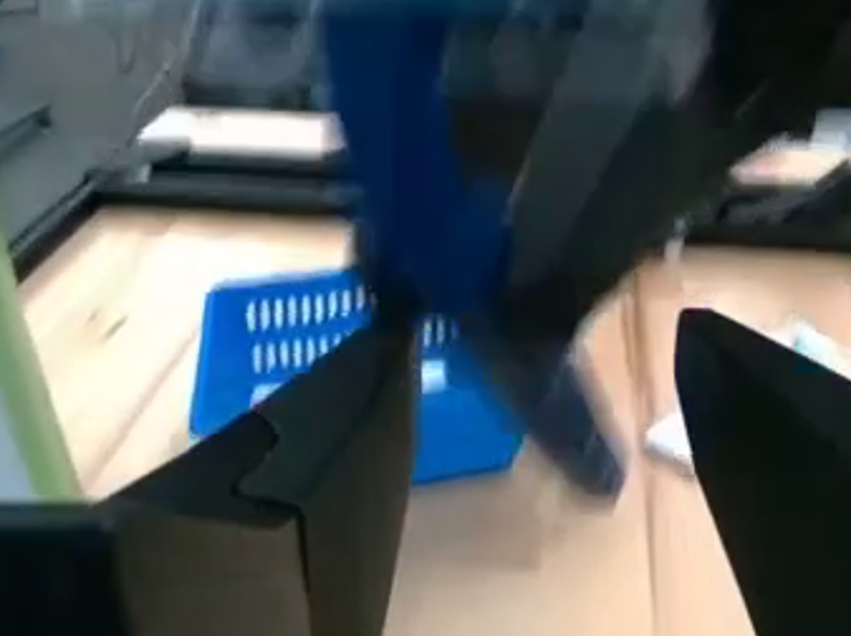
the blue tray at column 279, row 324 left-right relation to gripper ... left
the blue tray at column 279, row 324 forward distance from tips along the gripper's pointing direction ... 0.292 m
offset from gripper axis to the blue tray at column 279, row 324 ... left: 0.118 m, down: 0.151 m
